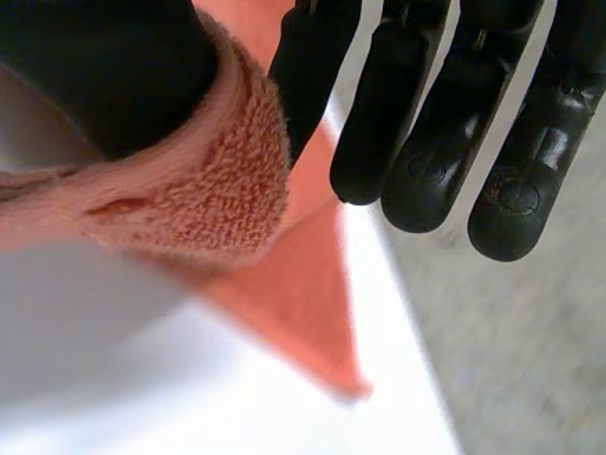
Who's farther from the camera here, pixel (103, 308) or pixel (297, 272)?
pixel (297, 272)
Find which of pixel (304, 283) and pixel (452, 441) lies farther from the camera.
pixel (452, 441)
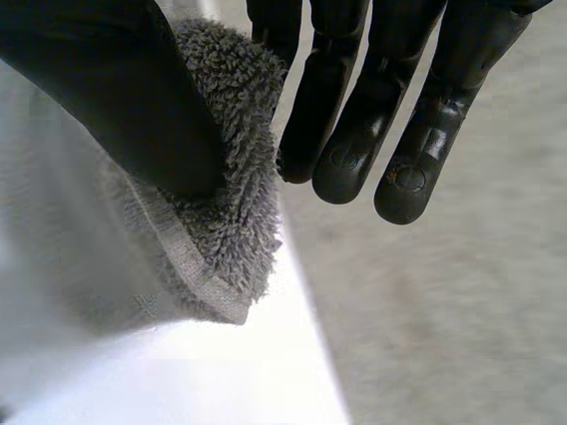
Who's farther from the camera here, pixel (26, 150) or pixel (343, 330)?
pixel (343, 330)
Find which of pixel (27, 314) and pixel (290, 297) lies farther from the camera.
pixel (290, 297)
